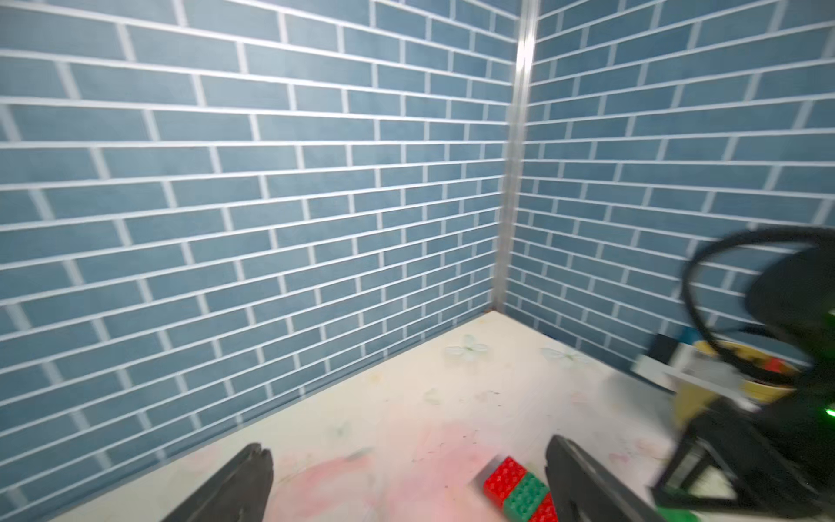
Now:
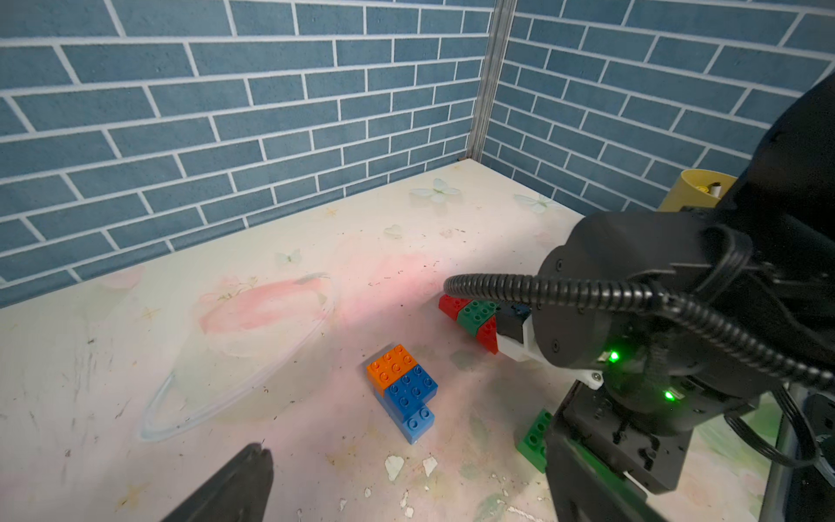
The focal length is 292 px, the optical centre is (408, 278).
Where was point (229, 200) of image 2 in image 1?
[292, 375]
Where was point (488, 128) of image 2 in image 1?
[507, 285]
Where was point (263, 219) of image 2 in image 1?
[317, 386]
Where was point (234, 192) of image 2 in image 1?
[296, 368]
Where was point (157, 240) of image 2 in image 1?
[230, 416]
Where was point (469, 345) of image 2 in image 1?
out of view
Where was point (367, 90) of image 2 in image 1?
[405, 276]
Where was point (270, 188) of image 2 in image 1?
[325, 360]
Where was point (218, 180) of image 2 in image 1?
[286, 360]
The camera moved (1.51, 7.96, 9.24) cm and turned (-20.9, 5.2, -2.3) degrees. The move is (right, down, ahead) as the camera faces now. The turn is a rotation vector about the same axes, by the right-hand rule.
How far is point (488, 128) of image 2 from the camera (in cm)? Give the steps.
In image 1: (507, 285)
Lens distortion: small, but non-square pixels can throw off triangulation
Depth ≈ 78.5 cm
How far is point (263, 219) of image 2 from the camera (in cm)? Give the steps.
In image 1: (317, 386)
Lens distortion: small, but non-square pixels can throw off triangulation
Depth ≈ 56.6 cm
